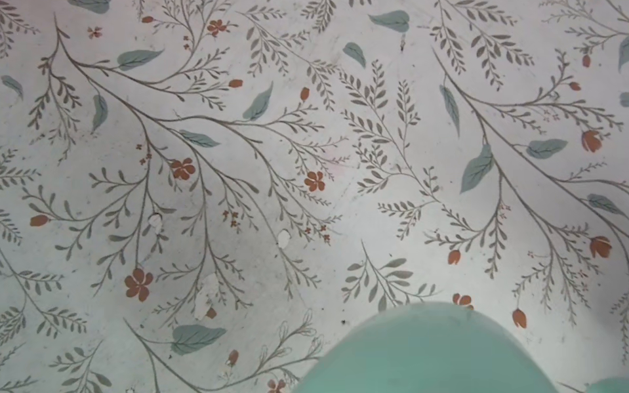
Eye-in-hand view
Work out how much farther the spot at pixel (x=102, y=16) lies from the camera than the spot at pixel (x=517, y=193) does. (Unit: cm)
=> 9.9
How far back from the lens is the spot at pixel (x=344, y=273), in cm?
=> 29.3
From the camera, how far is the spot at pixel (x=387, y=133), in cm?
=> 31.7
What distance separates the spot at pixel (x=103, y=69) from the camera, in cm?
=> 37.1
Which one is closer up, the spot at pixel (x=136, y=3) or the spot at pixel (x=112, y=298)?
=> spot at pixel (x=112, y=298)
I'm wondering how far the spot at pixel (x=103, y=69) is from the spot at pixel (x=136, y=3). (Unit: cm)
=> 5.6
